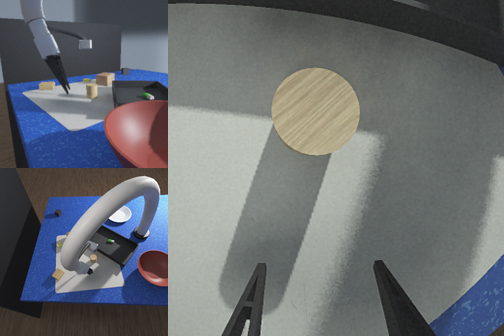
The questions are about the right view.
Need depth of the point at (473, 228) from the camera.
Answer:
160 mm
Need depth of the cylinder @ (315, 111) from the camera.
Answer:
99 mm
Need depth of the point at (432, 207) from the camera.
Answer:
153 mm
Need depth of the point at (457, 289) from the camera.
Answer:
161 mm
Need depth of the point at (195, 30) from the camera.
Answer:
124 mm
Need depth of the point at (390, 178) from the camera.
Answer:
147 mm
